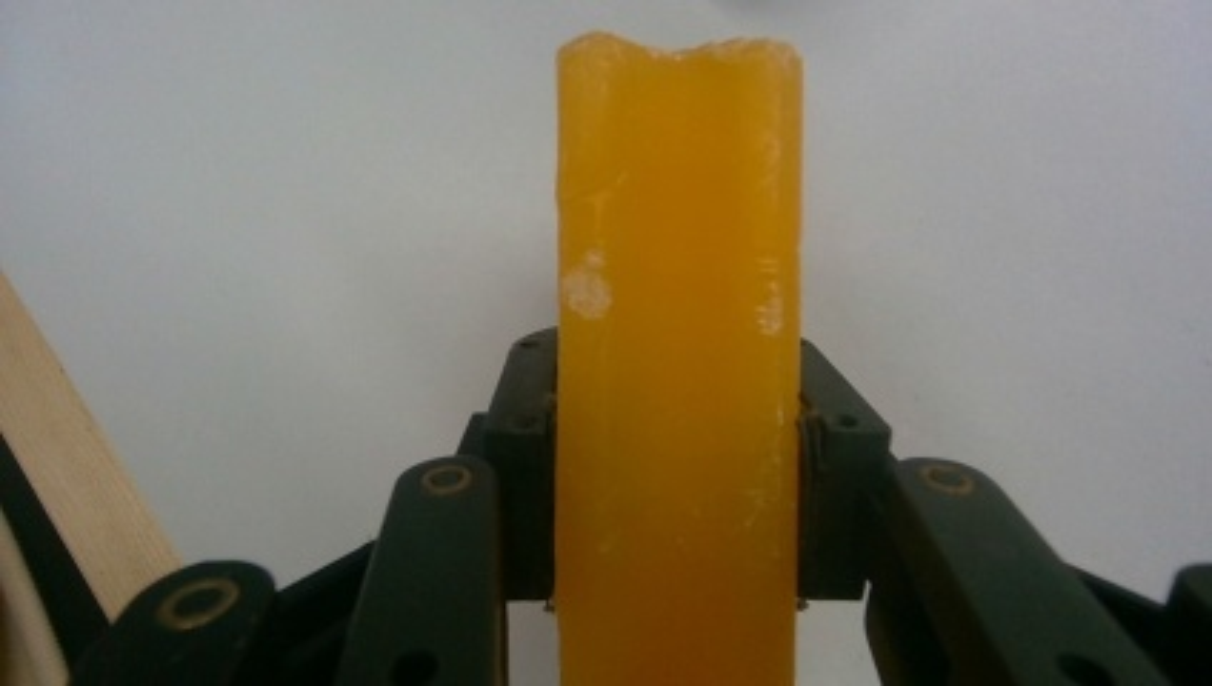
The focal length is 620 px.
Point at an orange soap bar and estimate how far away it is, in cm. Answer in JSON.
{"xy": [678, 121], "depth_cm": 7.7}
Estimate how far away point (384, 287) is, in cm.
18.8
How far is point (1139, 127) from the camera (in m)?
0.21
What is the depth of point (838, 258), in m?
0.19
